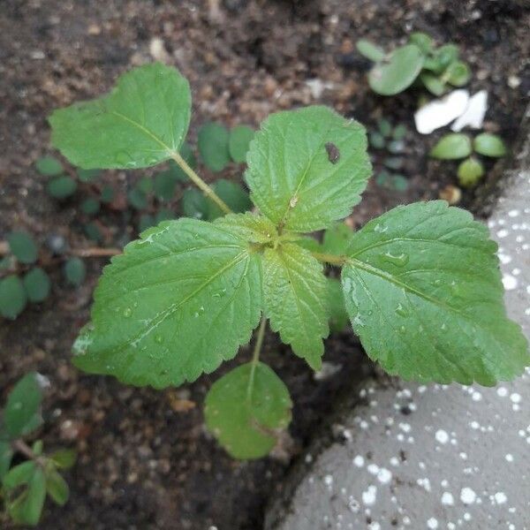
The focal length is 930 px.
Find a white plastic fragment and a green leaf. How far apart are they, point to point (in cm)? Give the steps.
White plastic fragment: pixel (441, 111), depth: about 28.9 cm
Green leaf: pixel (174, 305), depth: about 19.5 cm
Difference across the image: about 9.3 cm
Depth difference = 28.9 - 19.5 = 9.4 cm
Total distance = sqrt(difference across the image^2 + depth difference^2) = sqrt(9.3^2 + 9.4^2) = 13.2 cm
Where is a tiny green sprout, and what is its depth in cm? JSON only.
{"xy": [279, 263], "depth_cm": 20.2}
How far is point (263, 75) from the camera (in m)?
0.29
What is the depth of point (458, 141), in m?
0.28
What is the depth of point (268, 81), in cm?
29.3
